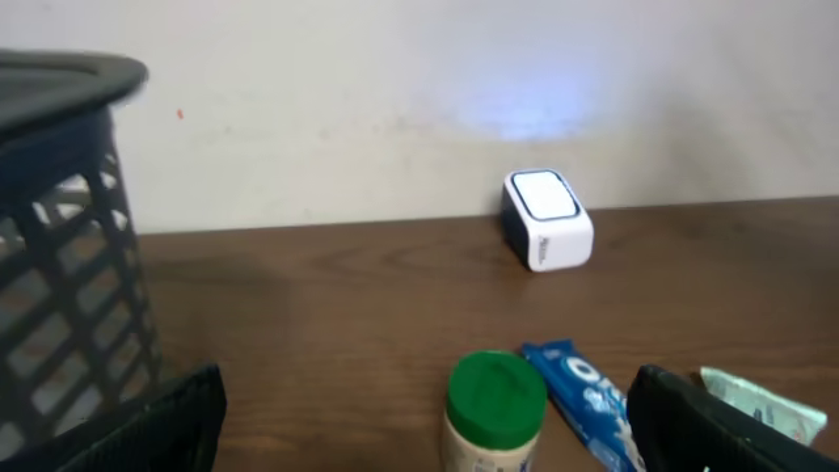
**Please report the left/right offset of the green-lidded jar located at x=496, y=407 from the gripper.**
right by 4.8 cm

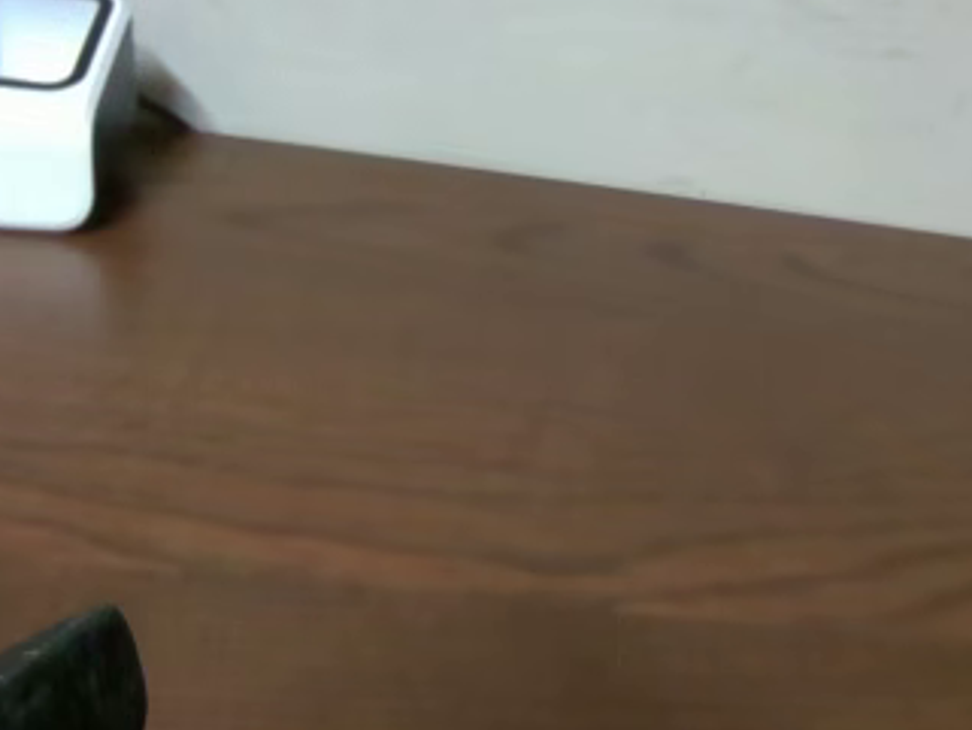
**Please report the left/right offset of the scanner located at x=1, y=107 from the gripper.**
left by 27.0 cm

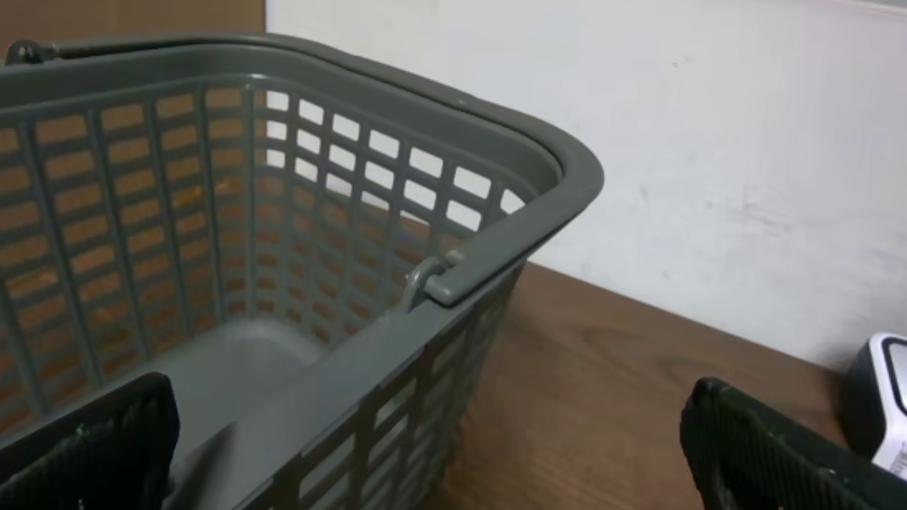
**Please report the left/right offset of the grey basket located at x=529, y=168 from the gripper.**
right by 5.6 cm

